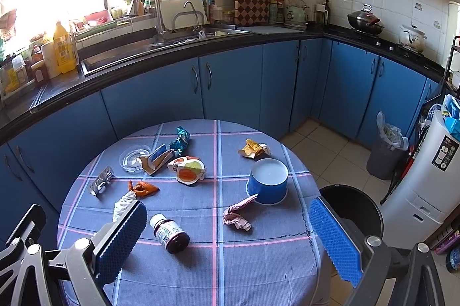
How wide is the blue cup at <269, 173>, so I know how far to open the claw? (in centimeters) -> 7.2 cm
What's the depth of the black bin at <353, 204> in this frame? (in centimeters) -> 47.7 cm
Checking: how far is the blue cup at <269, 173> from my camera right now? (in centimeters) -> 36.9 cm
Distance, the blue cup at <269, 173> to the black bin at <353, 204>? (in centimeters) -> 32.2 cm
